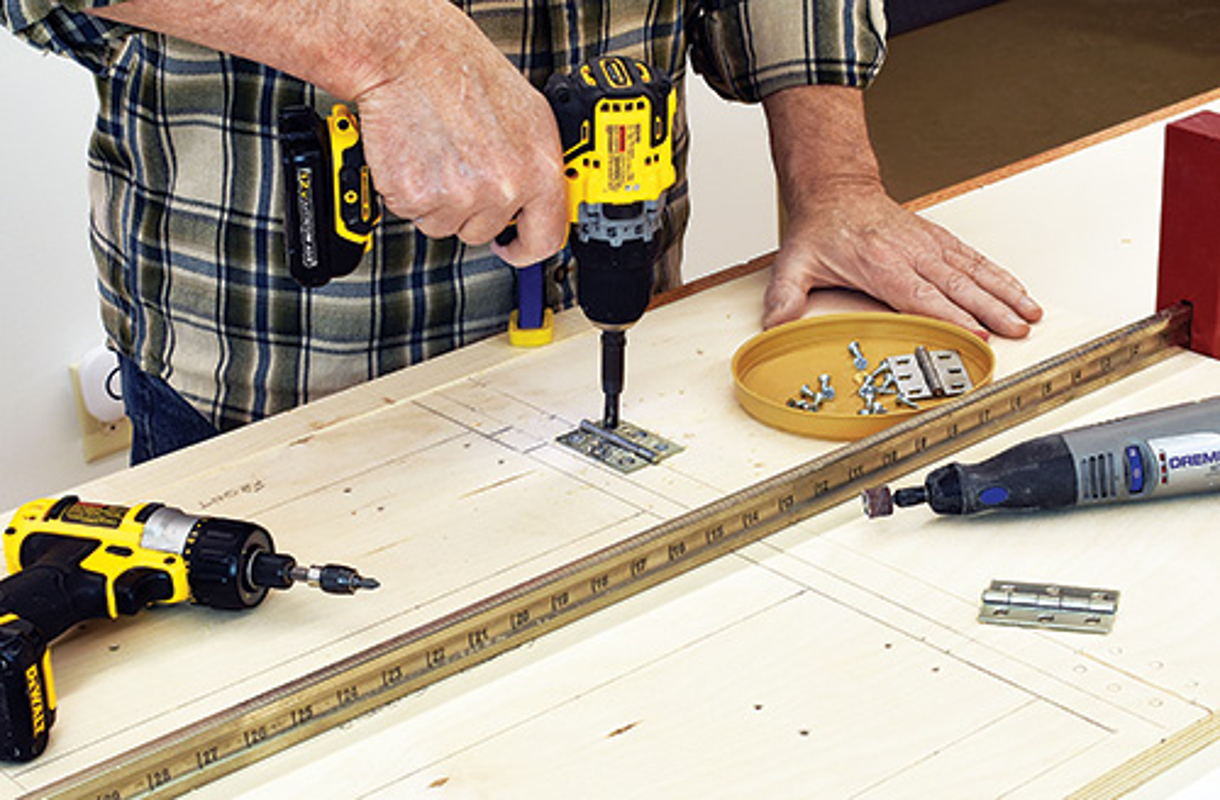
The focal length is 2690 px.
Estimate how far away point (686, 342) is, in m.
1.585
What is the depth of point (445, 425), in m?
1.495
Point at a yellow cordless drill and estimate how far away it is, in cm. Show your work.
Location: (591, 169)
Edges: (289, 193), (664, 193)
Size in pixels = 664 - 289 = 375 px
True size ≈ 19.6 cm
Depth = focal length × true size / size in pixels = 2690 × 19.6 / 375 = 140.6 cm
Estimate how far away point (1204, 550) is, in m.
1.339
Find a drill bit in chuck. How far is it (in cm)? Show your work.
Location: (613, 374)
Edges: (611, 430), (616, 330)
Size in pixels = √((616 - 611)² + (430 - 330)²) = 100 px
True size ≈ 5.4 cm
Depth = focal length × true size / size in pixels = 2690 × 5.4 / 100 = 145.3 cm
